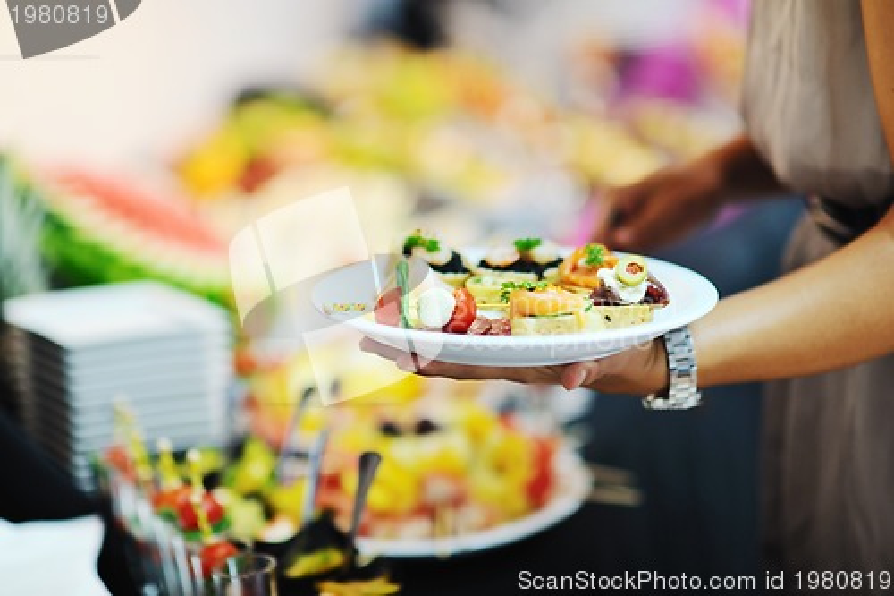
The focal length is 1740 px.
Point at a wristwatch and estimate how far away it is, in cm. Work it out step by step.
Location: (678, 374)
Endpoints: (673, 408), (685, 328)
Size in pixels = √((685 − 673)² + (408 − 328)²) = 81 px
Physical size ≈ 5.4 cm
Distance from the camera = focal length × physical size / size in pixels = 1740 × 5.4 / 81 = 116.0 cm
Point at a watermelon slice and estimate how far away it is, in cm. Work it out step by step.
Location: (129, 237)
Endpoints: (49, 210), (227, 269)
Size in pixels = √((227 − 49)² + (269 − 210)²) = 188 px
Physical size ≈ 20.8 cm
Distance from the camera = focal length × physical size / size in pixels = 1740 × 20.8 / 188 = 192.5 cm
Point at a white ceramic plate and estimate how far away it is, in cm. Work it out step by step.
Location: (503, 349)
Endpoints: (313, 303), (710, 310)
Size in pixels = √((710 − 313)² + (310 − 303)²) = 397 px
Physical size ≈ 24.0 cm
Distance from the camera = focal length × physical size / size in pixels = 1740 × 24.0 / 397 = 105.2 cm
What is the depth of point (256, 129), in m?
2.180
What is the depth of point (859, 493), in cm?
139.7
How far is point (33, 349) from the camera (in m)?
1.659
